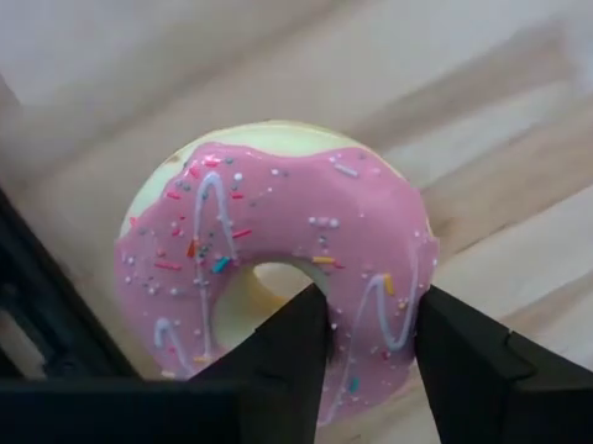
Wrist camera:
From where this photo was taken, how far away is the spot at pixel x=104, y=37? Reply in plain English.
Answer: The camera is 19.2 cm from the spot at pixel x=104, y=37.
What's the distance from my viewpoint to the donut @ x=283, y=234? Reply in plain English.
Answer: Looks like 8.5 cm.
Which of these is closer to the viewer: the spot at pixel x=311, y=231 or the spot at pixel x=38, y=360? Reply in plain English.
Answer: The spot at pixel x=311, y=231 is closer to the camera.
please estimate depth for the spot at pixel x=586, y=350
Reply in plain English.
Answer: Roughly 20.8 cm from the viewpoint.
